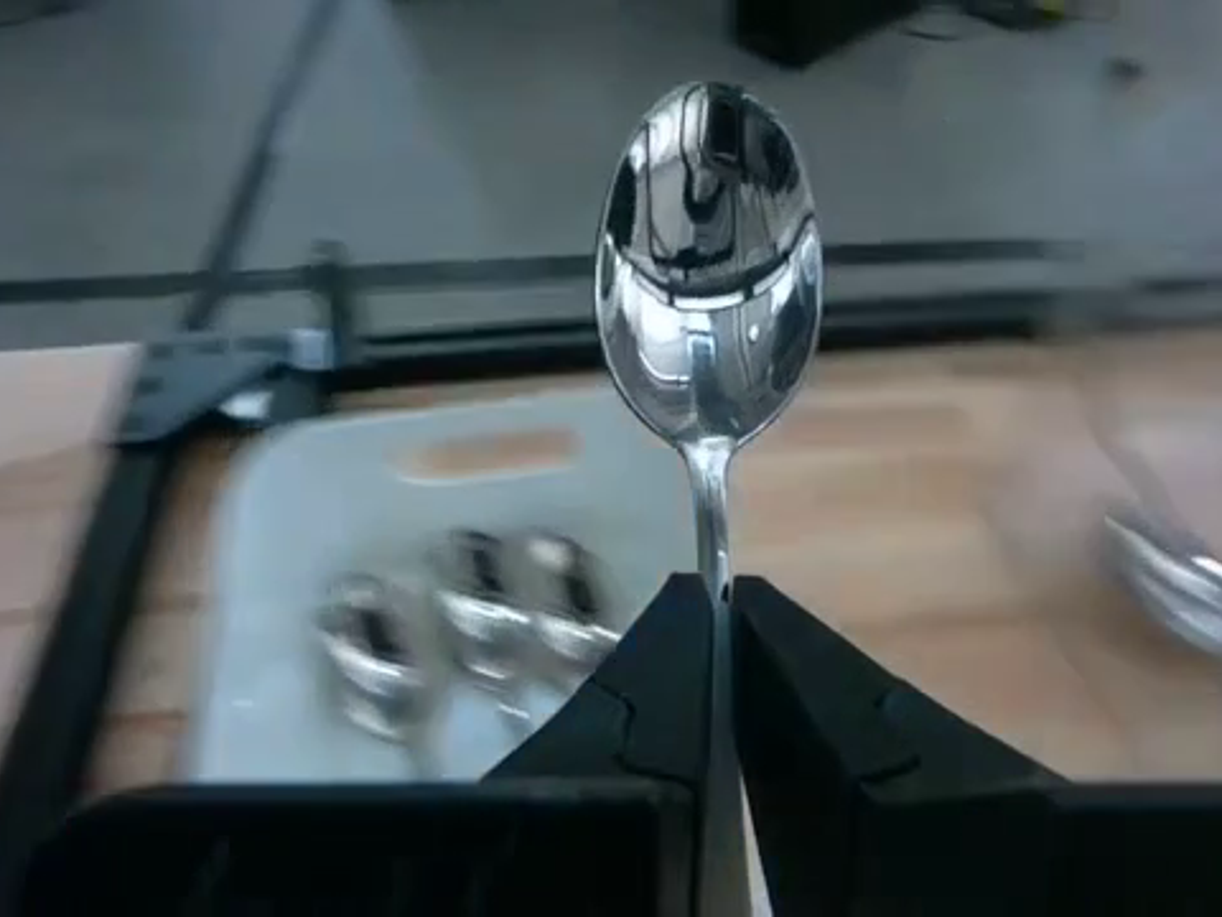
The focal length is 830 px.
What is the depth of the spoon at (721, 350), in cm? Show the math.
True size ≈ 2.9 cm
Edges: (604, 350), (813, 350)
Size in the image = 813 - 604 = 209 px
Depth = focal length · true size / size in the image = 830 · 2.9 / 209 = 11.5 cm
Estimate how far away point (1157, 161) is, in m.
2.066
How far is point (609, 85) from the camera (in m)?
2.189
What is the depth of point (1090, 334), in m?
0.391
